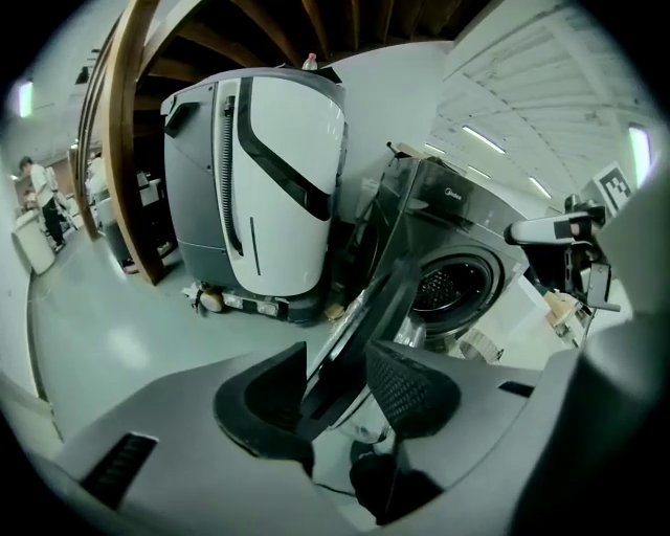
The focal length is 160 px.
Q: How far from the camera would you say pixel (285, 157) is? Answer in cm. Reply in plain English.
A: Pixel (285, 157) sits about 40.1 centimetres away.
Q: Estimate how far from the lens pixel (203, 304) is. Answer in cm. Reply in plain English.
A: The depth is 76.7 centimetres.
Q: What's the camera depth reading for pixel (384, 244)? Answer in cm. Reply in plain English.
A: Roughly 49.7 centimetres from the viewpoint.
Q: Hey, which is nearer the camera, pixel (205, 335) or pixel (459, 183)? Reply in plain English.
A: That would be pixel (459, 183).
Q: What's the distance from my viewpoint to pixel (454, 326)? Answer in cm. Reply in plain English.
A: Approximately 63.2 centimetres.
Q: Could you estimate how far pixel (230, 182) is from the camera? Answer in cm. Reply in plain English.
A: 41.3 centimetres from the camera.
